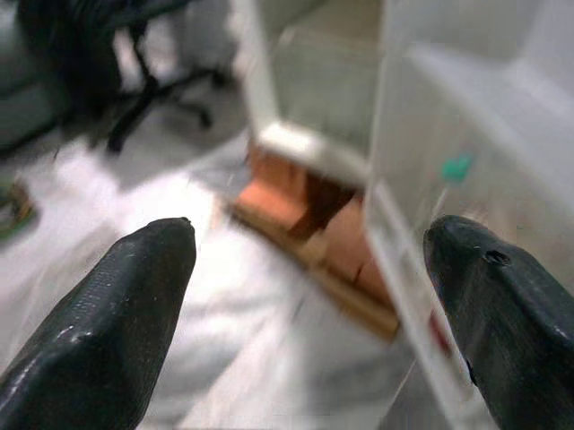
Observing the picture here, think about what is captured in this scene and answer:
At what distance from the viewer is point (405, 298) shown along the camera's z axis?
0.528 m

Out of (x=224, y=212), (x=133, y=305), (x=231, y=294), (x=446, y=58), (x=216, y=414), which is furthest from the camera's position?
(x=224, y=212)

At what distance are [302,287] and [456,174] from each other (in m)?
0.563

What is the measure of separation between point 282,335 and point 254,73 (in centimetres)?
59.6

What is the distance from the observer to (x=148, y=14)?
103.0 centimetres

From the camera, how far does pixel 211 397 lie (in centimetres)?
75.9

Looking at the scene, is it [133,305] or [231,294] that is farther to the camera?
[231,294]

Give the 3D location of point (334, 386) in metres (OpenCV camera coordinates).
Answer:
(0.089, 0.362, 0.766)

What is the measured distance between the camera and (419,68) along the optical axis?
0.369 metres

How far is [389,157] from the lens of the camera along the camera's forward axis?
1.638 feet

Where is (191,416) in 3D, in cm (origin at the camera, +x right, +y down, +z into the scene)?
(-20.7, 41.2, 74.1)

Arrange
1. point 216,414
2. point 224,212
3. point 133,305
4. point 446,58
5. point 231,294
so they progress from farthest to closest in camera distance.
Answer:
point 224,212
point 231,294
point 216,414
point 446,58
point 133,305

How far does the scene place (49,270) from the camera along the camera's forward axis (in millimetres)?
975

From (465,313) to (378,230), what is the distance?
50.9 cm

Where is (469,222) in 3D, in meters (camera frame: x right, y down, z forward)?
(0.044, 0.002, 0.091)

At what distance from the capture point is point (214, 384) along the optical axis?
774 millimetres

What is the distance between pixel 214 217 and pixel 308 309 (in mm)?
392

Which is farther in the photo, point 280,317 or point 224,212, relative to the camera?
point 224,212

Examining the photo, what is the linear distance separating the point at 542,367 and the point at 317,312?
82.2cm

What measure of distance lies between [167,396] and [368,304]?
474mm

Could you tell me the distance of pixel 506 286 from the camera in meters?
0.067

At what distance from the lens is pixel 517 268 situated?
6.9 centimetres
